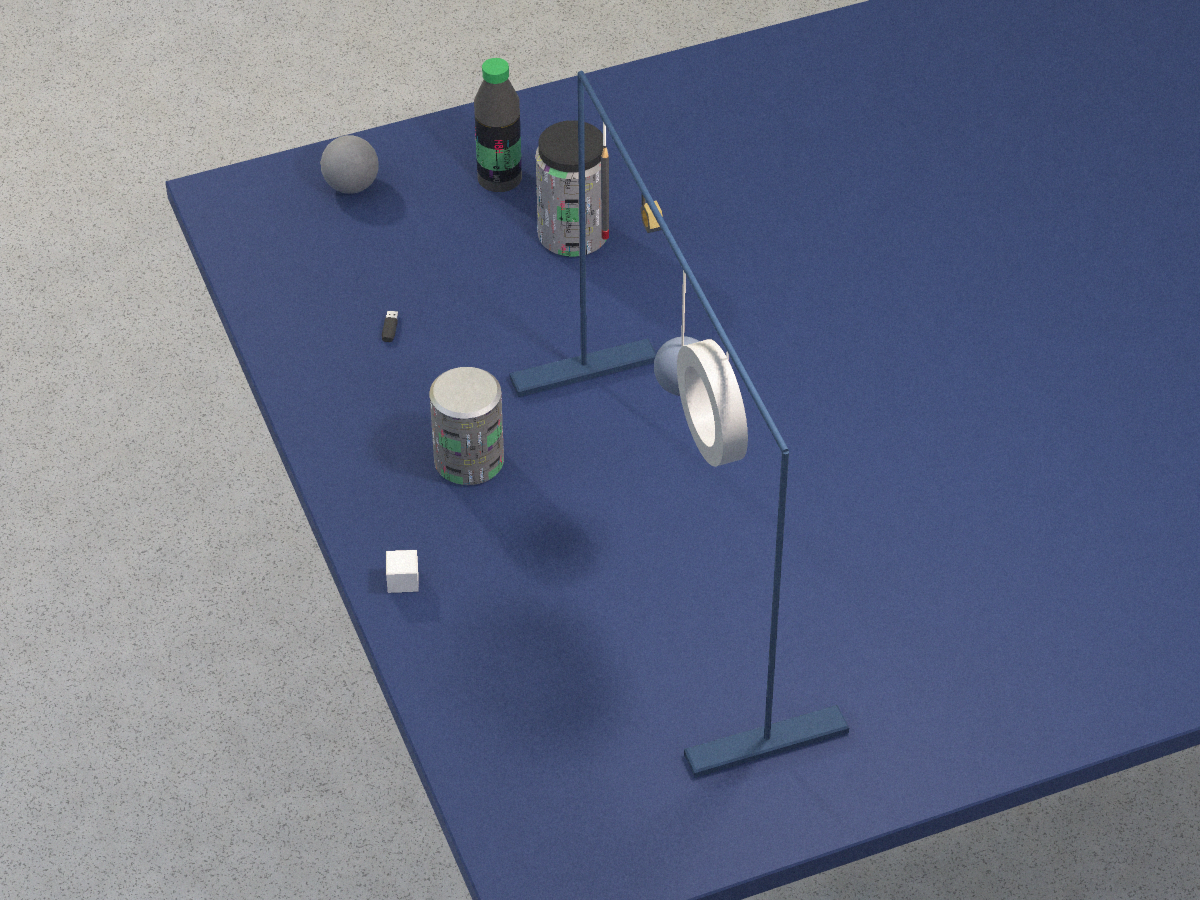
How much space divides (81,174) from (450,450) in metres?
1.812

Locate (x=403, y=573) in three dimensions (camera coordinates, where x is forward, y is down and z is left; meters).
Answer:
(2.880, 0.124, 0.198)

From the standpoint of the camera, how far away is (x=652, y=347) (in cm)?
312.4

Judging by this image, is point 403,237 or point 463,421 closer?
point 463,421

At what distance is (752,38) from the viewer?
11.484ft

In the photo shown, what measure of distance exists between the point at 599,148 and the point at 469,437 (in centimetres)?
40.2

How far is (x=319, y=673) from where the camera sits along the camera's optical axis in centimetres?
389.2

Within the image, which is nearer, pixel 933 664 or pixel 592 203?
pixel 933 664

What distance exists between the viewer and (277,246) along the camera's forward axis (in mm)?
3251

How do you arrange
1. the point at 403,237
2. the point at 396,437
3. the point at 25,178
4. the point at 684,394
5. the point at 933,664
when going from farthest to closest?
the point at 25,178 > the point at 403,237 > the point at 396,437 > the point at 933,664 > the point at 684,394

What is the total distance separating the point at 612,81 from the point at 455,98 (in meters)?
1.294

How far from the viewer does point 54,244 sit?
4.473 m

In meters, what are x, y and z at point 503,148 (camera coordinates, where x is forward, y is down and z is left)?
(3.264, -0.344, 0.110)

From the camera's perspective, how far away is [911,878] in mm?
3662

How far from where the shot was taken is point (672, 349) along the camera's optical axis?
8.852 feet

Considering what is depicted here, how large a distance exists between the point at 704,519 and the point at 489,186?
0.561m

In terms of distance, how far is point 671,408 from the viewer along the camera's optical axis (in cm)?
307.6
